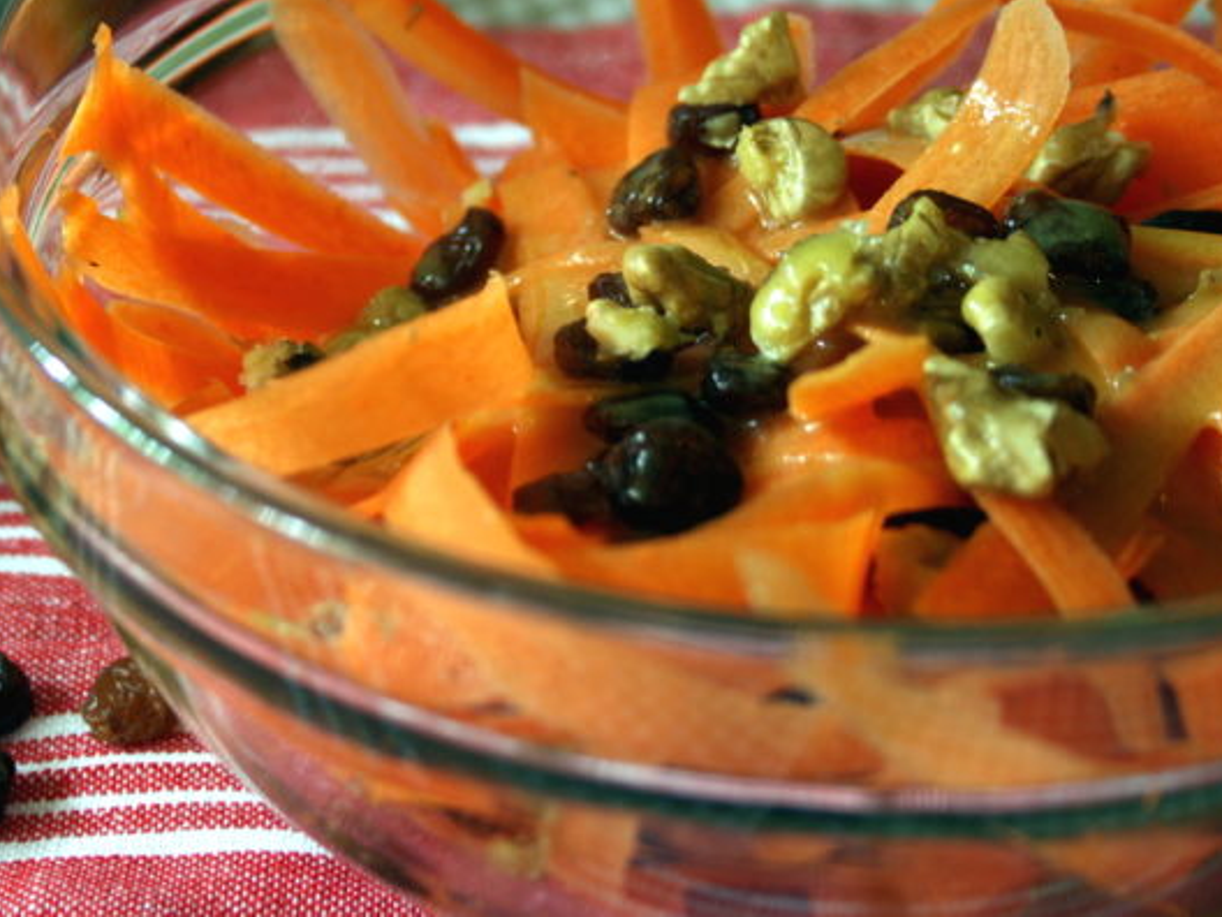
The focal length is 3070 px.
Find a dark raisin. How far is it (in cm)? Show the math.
Position in the image: (667, 478)
Edges: (593, 471), (741, 478)
Size in the image = sqrt((741 - 593)^2 + (478 - 471)^2) = 148 px
True size: about 1.4 cm
Distance = focal length * true size / size in the image = 3070 * 1.4 / 148 = 29.0 cm
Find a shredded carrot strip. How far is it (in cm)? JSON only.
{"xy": [1186, 61], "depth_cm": 33.1}
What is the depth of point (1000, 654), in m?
0.249
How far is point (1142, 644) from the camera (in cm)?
25.0
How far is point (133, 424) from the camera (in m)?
0.277
